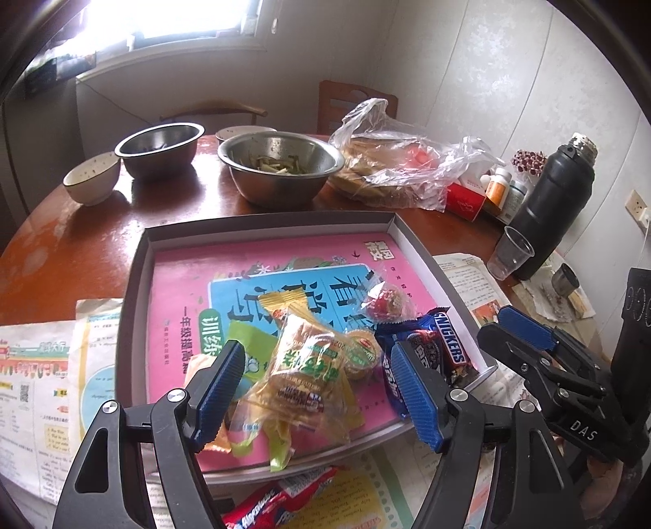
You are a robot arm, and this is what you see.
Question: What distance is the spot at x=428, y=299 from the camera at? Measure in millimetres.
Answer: 262 millimetres

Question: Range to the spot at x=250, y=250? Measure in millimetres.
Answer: 255 millimetres

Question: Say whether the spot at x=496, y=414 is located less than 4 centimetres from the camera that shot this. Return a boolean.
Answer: false

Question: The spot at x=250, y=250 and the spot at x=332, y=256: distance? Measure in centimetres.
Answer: 9.0 centimetres

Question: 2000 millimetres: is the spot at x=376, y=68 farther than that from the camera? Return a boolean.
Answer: false

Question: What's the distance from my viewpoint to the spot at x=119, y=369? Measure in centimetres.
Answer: 12.3 centimetres

